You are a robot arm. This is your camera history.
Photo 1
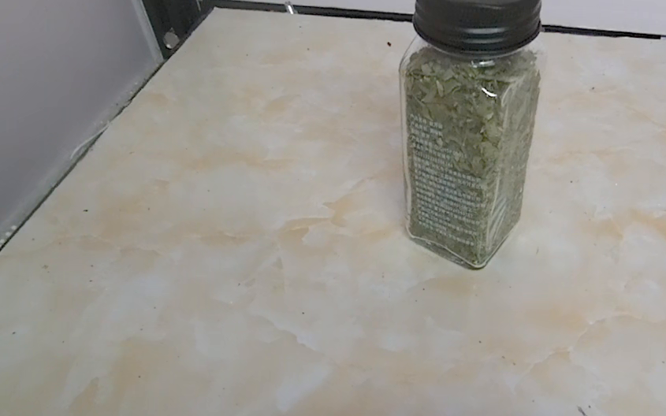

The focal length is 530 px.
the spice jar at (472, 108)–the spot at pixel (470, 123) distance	5 mm
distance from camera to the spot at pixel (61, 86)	391 mm
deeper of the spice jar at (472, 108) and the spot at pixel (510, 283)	the spot at pixel (510, 283)
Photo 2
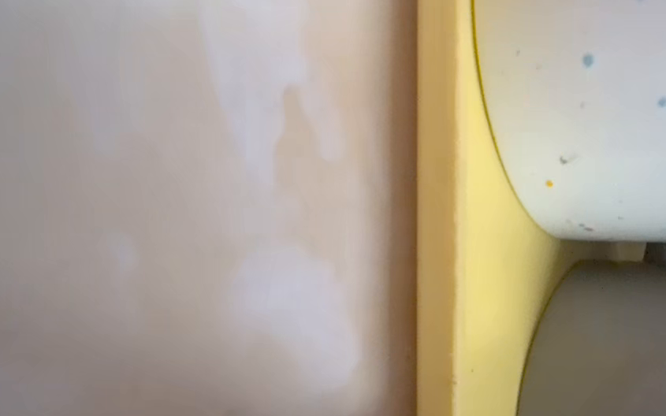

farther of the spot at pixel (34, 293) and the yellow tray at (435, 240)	the yellow tray at (435, 240)
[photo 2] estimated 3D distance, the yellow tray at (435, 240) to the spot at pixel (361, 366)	23 mm
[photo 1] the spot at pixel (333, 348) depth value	208 mm
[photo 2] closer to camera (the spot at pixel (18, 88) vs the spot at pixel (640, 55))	the spot at pixel (18, 88)
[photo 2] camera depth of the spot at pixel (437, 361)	87 mm
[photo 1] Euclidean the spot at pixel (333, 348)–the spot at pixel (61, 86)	278 mm
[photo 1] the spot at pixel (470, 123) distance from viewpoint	183 mm
